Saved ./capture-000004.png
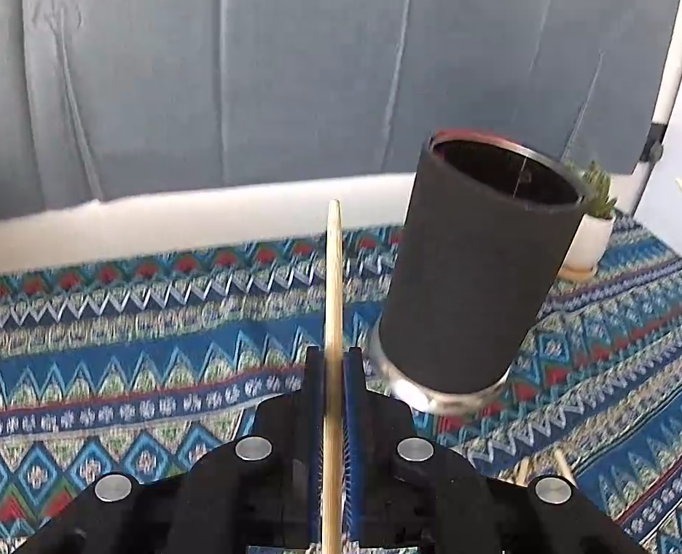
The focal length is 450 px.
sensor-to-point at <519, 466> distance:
0.27 metres
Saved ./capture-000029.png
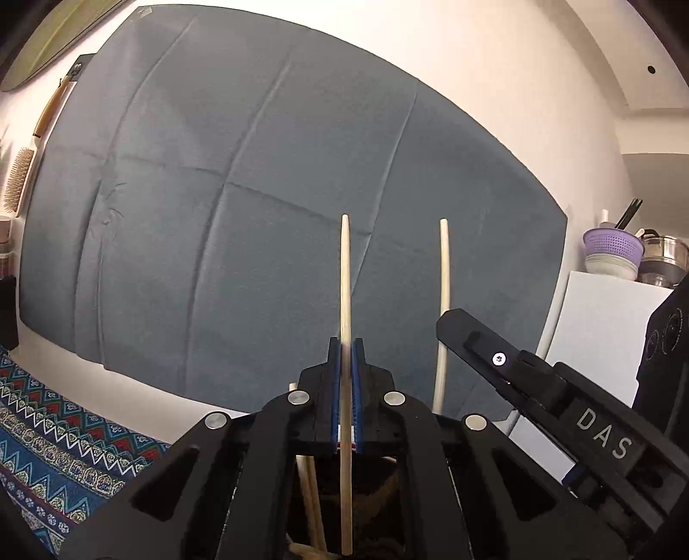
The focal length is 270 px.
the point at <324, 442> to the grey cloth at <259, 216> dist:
0.29 metres
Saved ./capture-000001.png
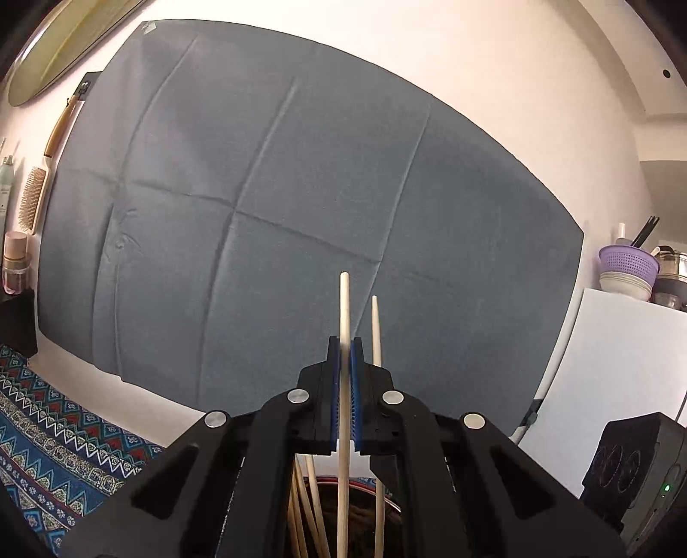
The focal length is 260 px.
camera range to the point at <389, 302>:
0.38 metres
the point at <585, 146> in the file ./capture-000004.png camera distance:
0.66 metres
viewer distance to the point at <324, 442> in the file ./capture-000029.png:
0.06 metres
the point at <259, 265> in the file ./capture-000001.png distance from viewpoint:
0.33 metres
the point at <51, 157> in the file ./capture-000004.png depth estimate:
0.39 metres
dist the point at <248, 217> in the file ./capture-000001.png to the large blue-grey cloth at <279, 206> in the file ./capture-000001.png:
0.04 metres
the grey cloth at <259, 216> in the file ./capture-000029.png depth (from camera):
0.31 metres
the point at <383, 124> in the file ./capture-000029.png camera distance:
0.35 metres
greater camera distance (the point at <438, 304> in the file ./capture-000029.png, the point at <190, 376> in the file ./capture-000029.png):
the point at <438, 304> in the file ./capture-000029.png
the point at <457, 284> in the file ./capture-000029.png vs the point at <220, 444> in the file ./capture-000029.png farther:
the point at <457, 284> in the file ./capture-000029.png
